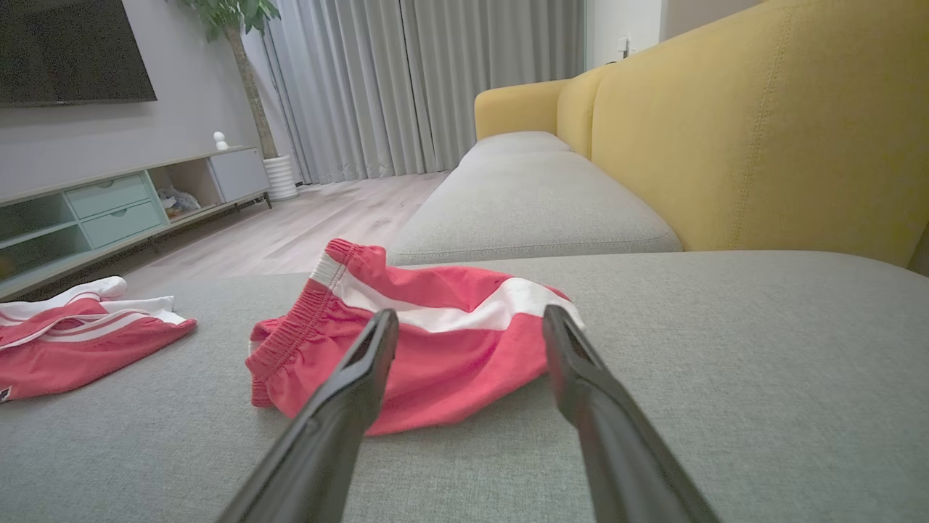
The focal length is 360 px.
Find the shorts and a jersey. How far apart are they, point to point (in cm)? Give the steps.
Shorts: pixel (449, 363), depth ≈ 24.1 cm
Jersey: pixel (72, 349), depth ≈ 32.8 cm
Difference across the image ≈ 36.8 cm
Depth difference = 32.8 - 24.1 = 8.7 cm
Total distance = √(difference across the image² + depth difference²) = √(36.8² + 8.7²) = 37.8 cm
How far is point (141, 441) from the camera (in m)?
0.255
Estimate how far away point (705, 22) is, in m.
1.160
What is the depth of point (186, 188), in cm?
248.1
